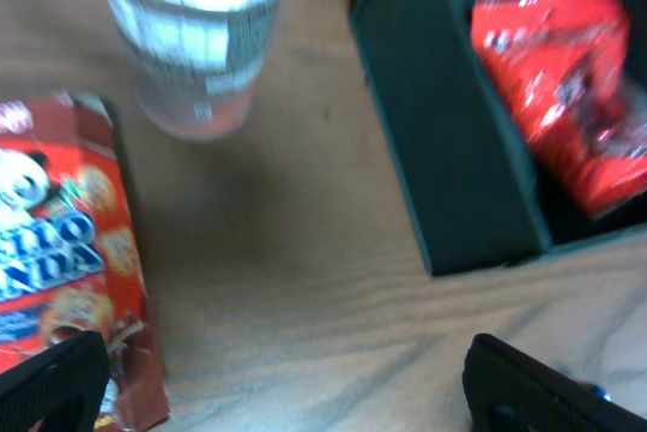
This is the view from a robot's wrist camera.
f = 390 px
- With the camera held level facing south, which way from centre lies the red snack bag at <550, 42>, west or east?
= west
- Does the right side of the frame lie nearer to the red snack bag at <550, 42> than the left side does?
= yes
